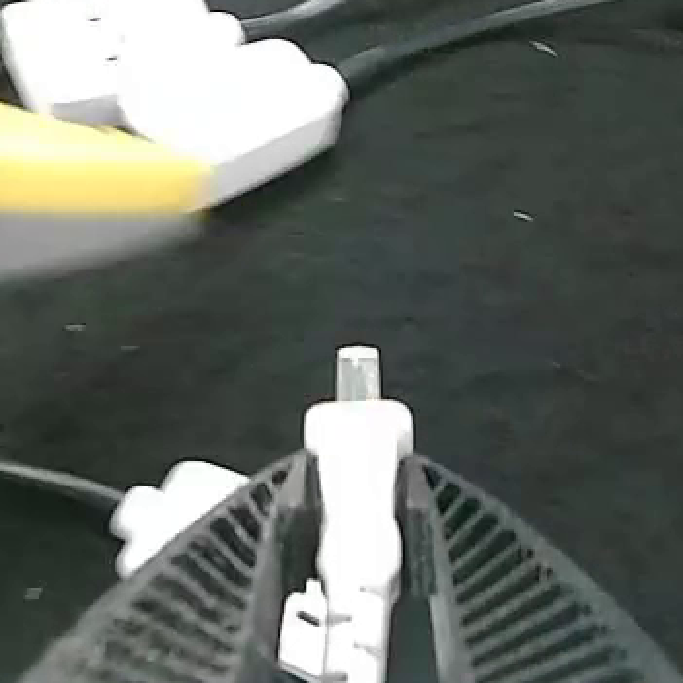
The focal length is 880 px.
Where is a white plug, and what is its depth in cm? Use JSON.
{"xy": [253, 109], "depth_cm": 21.4}
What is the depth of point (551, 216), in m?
0.24
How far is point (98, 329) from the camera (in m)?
0.21
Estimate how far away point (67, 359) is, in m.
0.20
